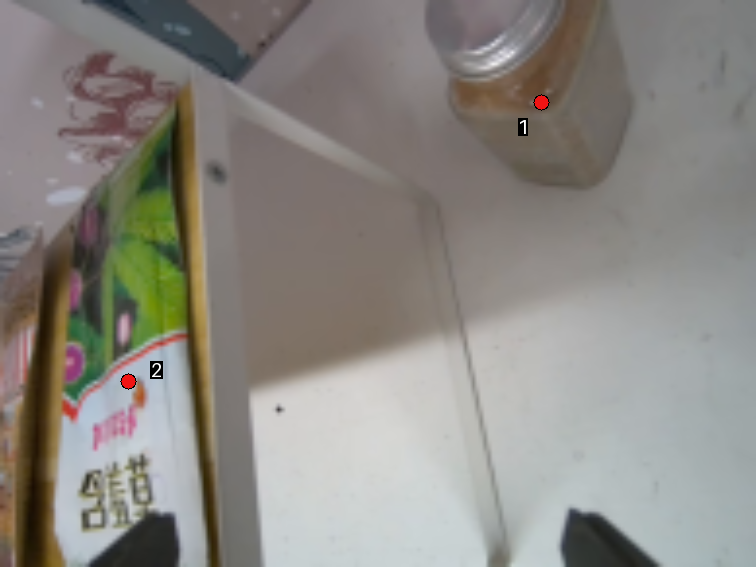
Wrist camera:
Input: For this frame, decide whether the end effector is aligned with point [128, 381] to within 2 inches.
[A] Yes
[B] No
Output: [B] No
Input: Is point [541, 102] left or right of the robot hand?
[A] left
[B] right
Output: [B] right
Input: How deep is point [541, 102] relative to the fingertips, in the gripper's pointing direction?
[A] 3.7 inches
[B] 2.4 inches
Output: [A] 3.7 inches
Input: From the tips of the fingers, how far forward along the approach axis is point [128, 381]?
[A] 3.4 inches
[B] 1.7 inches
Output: [B] 1.7 inches
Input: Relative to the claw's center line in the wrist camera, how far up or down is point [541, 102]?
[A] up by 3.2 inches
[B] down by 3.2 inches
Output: [A] up by 3.2 inches
